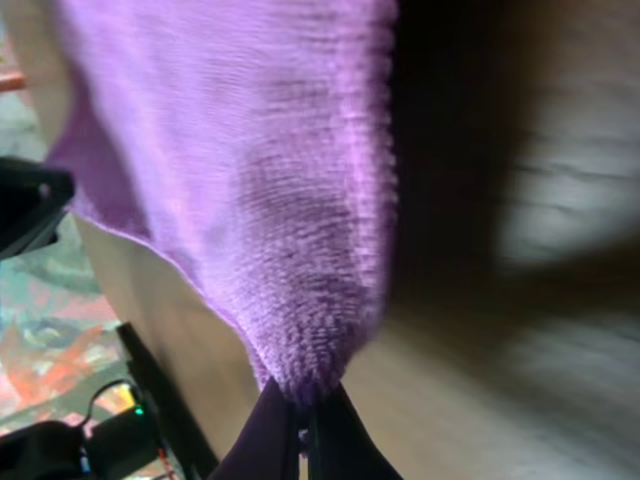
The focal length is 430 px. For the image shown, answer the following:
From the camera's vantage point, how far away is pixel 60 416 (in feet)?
4.122

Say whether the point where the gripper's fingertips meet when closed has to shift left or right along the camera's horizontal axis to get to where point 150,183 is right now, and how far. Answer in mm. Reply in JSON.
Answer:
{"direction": "left", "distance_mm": 86}

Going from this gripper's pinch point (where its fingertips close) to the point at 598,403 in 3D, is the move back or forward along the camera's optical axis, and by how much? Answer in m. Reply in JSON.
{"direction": "back", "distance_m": 0.032}

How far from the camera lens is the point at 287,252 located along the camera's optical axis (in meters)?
0.108

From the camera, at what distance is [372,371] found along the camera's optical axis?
110 millimetres

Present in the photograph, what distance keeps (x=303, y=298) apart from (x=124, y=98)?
0.169 meters

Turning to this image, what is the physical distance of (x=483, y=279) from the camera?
7.2cm

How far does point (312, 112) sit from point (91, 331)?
1.361 m

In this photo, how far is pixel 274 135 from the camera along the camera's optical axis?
110mm

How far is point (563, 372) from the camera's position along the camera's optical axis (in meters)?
0.066

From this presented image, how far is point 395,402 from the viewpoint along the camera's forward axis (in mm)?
105

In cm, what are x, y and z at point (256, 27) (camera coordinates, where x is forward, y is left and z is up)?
(10.1, 1.5, 5.0)

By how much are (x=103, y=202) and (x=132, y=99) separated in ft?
0.311

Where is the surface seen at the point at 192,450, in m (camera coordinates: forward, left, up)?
(0.398, 0.120, -0.197)

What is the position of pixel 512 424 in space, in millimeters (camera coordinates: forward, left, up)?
(77, -34, -32)

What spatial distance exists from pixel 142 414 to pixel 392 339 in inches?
17.30

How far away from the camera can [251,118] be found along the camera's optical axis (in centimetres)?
11.6

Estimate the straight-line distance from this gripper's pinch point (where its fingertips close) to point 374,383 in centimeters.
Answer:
2.5

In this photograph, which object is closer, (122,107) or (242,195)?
(242,195)

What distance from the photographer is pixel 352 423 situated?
6.6 cm

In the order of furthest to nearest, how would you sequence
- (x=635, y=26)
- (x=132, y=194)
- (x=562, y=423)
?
(x=132, y=194)
(x=562, y=423)
(x=635, y=26)

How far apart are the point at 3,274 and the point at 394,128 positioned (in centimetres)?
130.7

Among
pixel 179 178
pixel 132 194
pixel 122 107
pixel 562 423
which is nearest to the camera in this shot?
pixel 562 423

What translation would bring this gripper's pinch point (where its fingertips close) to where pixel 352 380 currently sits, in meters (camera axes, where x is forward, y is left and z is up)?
(0.025, -0.014, -0.004)

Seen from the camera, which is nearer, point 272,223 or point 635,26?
point 635,26

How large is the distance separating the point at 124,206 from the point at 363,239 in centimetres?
21.5

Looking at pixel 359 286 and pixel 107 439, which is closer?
pixel 359 286
